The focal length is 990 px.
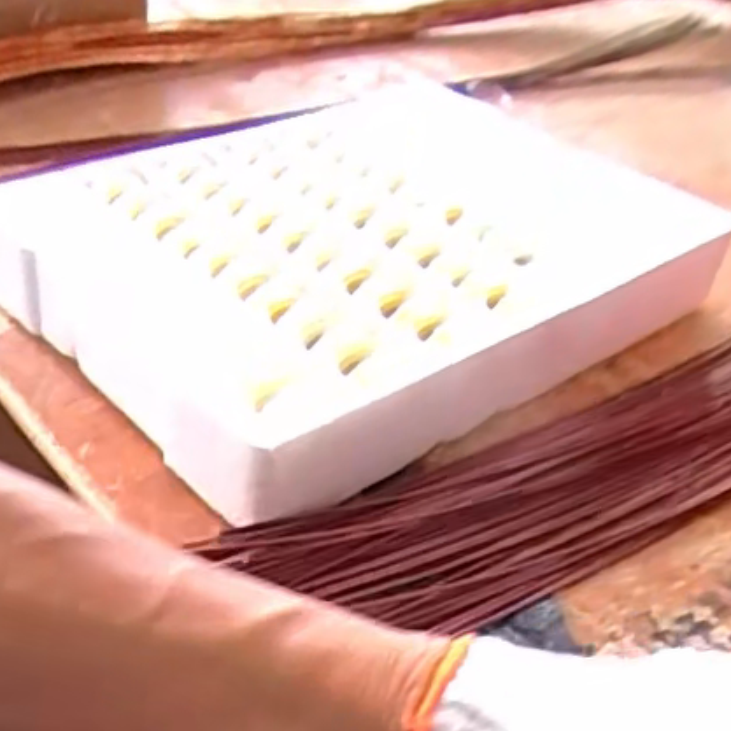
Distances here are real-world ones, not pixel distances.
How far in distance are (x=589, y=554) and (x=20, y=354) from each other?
1.130 feet

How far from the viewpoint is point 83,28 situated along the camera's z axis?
0.933 metres

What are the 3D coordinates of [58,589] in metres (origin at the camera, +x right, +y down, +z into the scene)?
(-0.076, 0.056, 0.239)

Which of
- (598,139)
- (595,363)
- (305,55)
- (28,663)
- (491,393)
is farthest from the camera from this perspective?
(305,55)

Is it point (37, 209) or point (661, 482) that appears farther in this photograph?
point (37, 209)

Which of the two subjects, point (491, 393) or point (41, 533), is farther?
point (491, 393)

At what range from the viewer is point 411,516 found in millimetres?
484

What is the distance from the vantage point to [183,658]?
234 millimetres

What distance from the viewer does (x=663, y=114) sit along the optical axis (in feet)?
3.312

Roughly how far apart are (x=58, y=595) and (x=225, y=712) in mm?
50

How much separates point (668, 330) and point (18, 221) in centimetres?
43.3

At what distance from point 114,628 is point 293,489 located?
225 millimetres

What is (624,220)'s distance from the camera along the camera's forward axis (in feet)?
2.207

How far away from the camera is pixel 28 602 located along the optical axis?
235 millimetres

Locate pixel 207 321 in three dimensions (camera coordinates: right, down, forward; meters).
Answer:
(-0.093, -0.026, 0.575)

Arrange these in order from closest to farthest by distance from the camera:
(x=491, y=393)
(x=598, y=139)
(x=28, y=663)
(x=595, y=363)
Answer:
(x=28, y=663) < (x=491, y=393) < (x=595, y=363) < (x=598, y=139)

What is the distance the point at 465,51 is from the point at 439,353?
71.8 cm

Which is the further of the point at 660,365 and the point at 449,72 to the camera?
the point at 449,72

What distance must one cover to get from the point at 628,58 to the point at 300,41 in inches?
15.57

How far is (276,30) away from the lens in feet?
3.398

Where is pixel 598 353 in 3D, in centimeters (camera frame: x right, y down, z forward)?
(14.3, -0.7, 61.9)

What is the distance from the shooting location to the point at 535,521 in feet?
1.643

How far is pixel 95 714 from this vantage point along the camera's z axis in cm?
23.8
